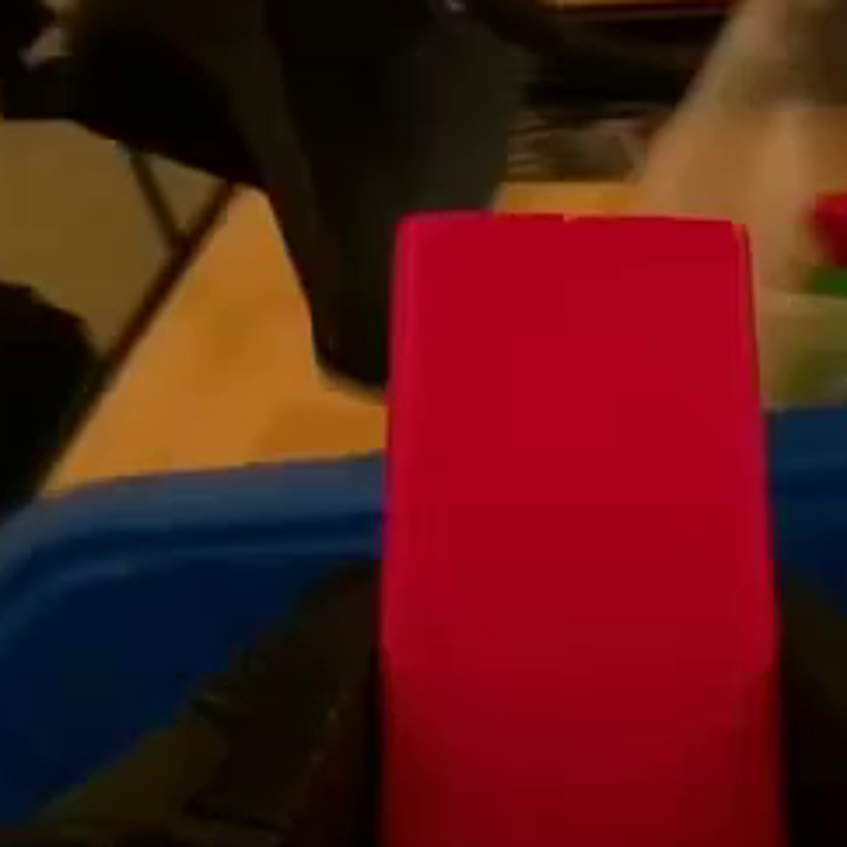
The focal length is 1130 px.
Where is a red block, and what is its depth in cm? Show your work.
Location: (582, 600)
Opposite edges: (379, 612), (775, 612)
Span in pixels = 775 - 379 = 396 px
Real span ≈ 3.0 cm
Distance from the camera = focal length * real span / span in pixels = 1130 * 3.0 / 396 = 8.6 cm
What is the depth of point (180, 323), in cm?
67.0
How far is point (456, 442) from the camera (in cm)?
9.3
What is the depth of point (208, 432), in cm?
60.2
